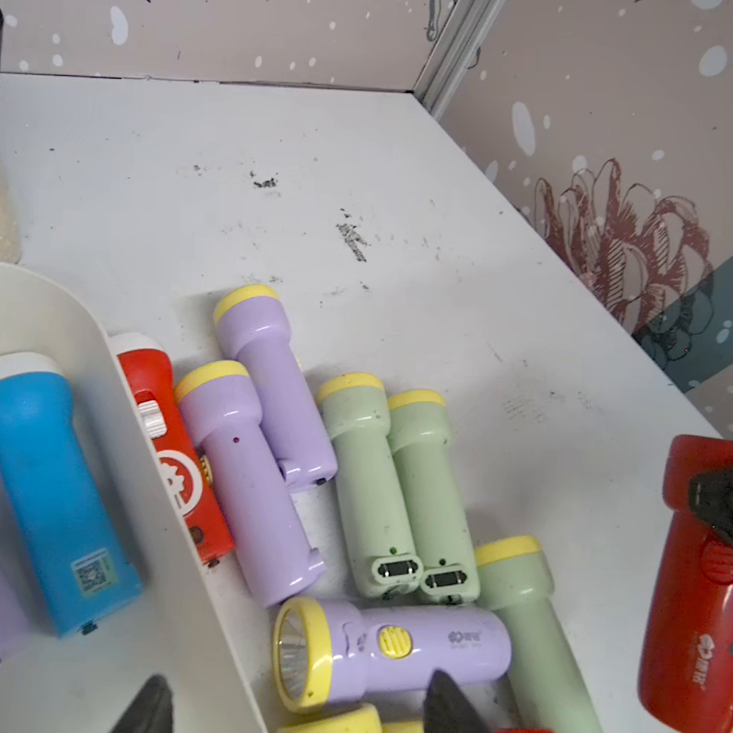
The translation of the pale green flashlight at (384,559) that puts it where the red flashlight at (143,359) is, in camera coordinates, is 12cm to the left, 10cm up and 0cm back.
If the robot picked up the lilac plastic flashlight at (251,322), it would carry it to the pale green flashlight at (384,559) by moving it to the right in the frame.
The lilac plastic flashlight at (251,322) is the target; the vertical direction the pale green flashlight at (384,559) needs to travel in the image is up.
